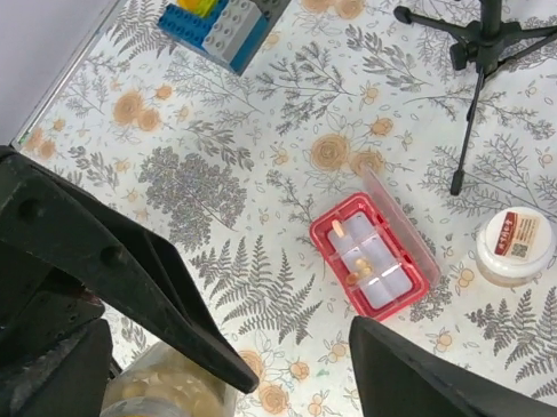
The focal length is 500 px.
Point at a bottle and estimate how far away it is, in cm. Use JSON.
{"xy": [515, 237], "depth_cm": 32.6}
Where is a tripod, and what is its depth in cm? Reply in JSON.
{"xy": [488, 34], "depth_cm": 37.9}
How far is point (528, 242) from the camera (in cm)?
32.2
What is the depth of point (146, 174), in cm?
60.4
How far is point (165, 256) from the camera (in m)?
0.223
